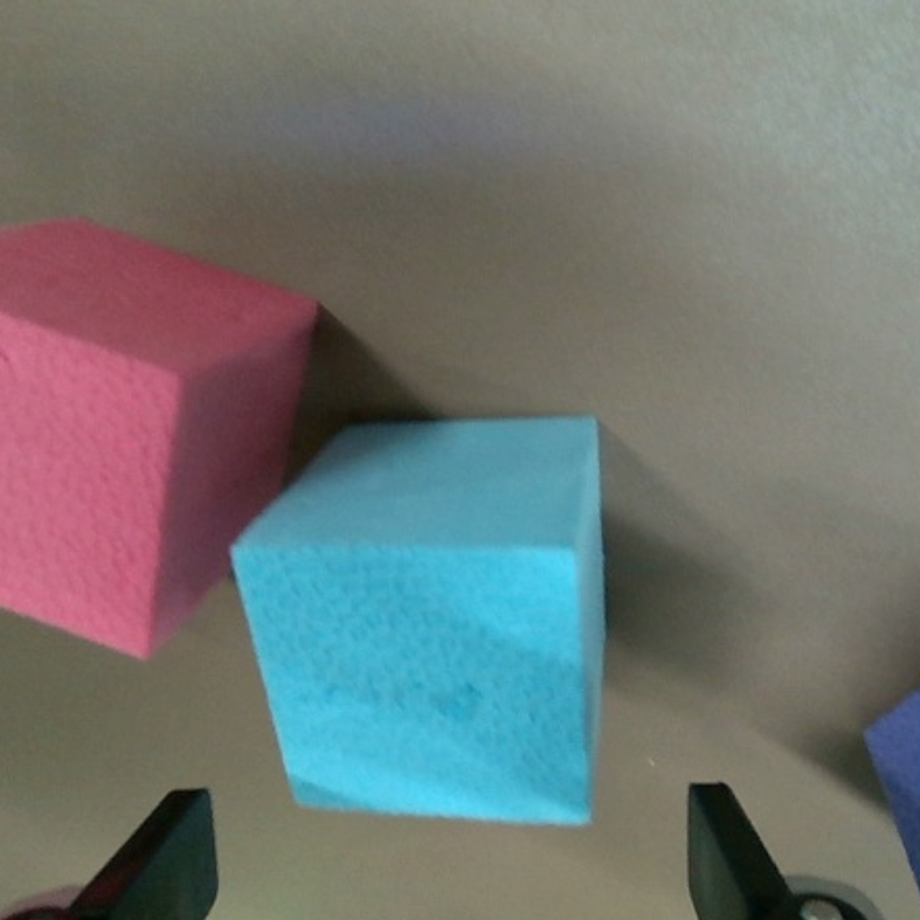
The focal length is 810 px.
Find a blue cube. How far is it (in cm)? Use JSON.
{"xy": [421, 581], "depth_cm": 12.7}
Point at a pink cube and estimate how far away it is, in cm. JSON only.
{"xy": [73, 394], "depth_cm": 12.7}
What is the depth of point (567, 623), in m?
0.12
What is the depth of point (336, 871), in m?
0.25
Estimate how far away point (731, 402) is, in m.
0.17
